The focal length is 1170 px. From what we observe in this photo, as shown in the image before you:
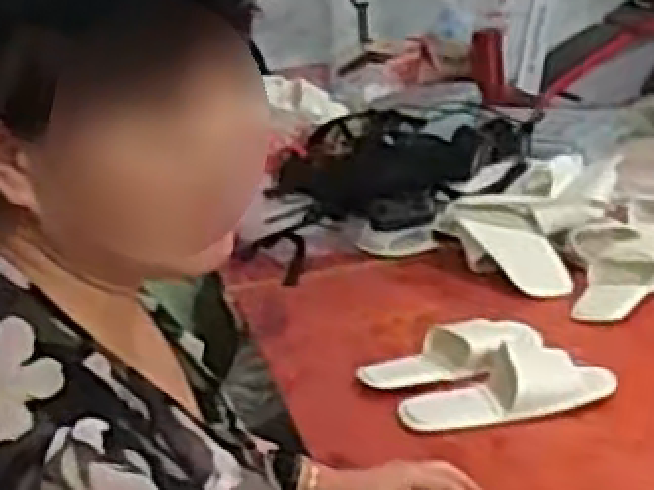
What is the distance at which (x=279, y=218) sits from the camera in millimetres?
1996

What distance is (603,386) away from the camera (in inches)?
53.16

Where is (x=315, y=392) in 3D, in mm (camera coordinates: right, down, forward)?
(-15, 180, 1437)

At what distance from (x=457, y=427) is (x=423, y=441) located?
0.135 ft

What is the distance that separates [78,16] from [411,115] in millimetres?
1604

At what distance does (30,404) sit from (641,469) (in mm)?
724

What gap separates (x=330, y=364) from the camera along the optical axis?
1501 mm

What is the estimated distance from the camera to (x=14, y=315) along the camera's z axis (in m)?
0.741

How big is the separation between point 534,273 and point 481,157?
516 mm

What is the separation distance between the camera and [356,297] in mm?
1705

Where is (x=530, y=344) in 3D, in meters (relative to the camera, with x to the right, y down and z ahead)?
(0.241, 0.118, 1.411)

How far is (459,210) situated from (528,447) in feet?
2.045

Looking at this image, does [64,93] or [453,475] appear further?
[453,475]

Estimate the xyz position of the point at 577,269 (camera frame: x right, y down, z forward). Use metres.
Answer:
(0.349, 0.034, 1.661)

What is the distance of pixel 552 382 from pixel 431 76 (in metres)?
1.523

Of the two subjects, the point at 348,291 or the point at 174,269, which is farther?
the point at 348,291

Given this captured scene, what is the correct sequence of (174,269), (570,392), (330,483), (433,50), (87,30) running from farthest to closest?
(433,50)
(570,392)
(330,483)
(174,269)
(87,30)

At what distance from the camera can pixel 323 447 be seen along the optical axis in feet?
4.376

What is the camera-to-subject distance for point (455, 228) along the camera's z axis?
1.820m

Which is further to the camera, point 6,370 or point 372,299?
point 372,299

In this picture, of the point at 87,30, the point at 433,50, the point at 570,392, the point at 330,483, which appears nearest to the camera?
the point at 87,30

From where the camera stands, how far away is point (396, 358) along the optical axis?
4.831 feet

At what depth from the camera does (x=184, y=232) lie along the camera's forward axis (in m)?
0.716
